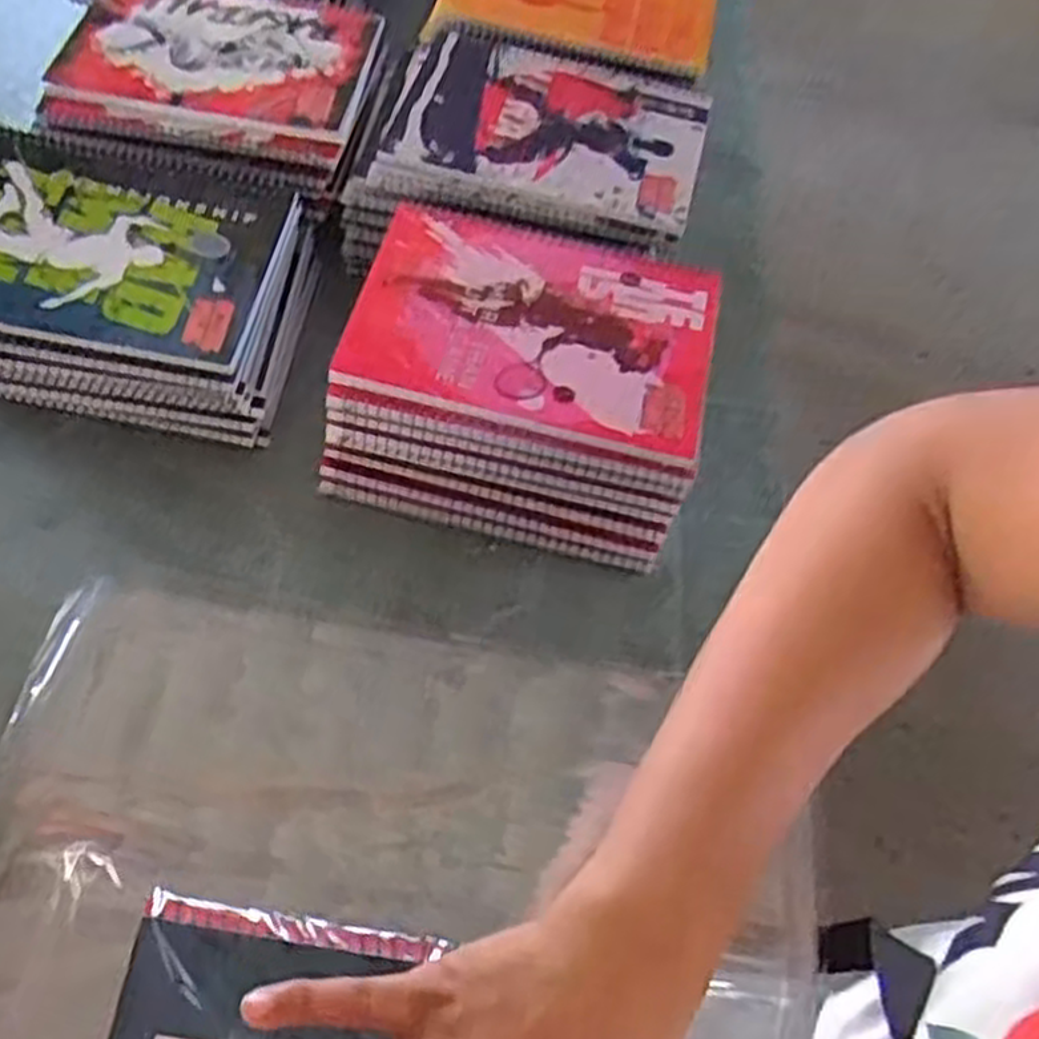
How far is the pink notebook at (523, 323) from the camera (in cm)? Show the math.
Edges: (359, 296), (710, 376)
Actual size ≈ 20.3 cm
Size in pixels = √((710 − 359)² + (376 − 296)²) = 360 px
Focal length ≈ 1000 px
Depth = focal length × actual size ÷ size in pixels = 1000 × 20.3 ÷ 360 = 56.4 cm
